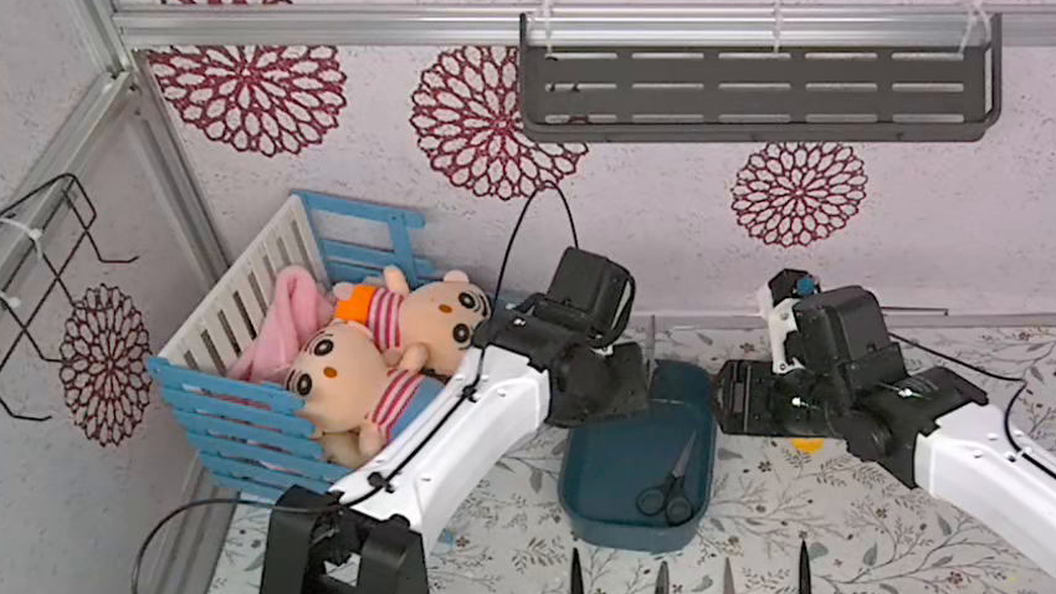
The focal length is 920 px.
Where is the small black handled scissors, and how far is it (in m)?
(677, 508), 1.048 m
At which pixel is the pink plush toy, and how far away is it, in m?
(303, 311), 1.059 m
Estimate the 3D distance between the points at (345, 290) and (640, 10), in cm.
44.8
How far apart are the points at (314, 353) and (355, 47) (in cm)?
33.4
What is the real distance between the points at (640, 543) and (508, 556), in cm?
14.6
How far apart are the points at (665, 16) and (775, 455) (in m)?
0.503
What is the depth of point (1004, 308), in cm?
128.2
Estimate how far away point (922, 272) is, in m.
1.264
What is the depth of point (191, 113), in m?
1.040
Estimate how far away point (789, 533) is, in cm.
103.6
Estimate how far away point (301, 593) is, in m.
0.543
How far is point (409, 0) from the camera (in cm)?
95.4
